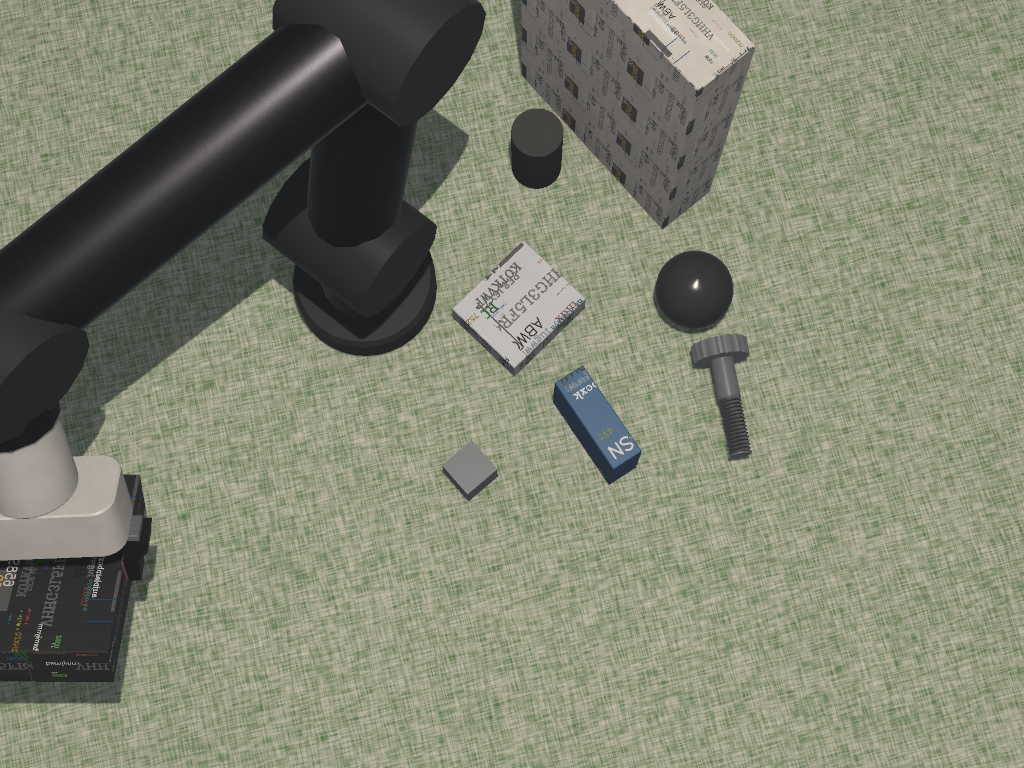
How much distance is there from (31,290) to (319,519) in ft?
1.344

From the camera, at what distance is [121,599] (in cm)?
116.9

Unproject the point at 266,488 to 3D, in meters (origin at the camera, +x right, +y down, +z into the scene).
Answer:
(-0.209, 0.089, 1.331)

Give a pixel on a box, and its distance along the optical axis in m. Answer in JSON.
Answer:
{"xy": [519, 308], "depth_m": 1.340}

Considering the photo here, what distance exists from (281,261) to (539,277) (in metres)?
0.230

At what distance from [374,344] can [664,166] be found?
286 mm

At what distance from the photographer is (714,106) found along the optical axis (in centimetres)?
117.5

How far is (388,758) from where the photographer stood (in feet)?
4.183

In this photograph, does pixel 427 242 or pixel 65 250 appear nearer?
pixel 65 250

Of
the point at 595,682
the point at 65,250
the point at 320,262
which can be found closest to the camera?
the point at 65,250

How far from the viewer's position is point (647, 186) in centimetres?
134.2

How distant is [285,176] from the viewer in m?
1.402

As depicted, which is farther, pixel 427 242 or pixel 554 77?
pixel 554 77

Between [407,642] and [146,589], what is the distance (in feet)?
0.733

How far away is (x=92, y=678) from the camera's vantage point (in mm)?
1139

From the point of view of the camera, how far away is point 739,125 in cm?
141.3

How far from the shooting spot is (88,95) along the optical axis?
56.02 inches

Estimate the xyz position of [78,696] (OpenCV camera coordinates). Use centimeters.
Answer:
(-35.7, 25.7, 128.9)
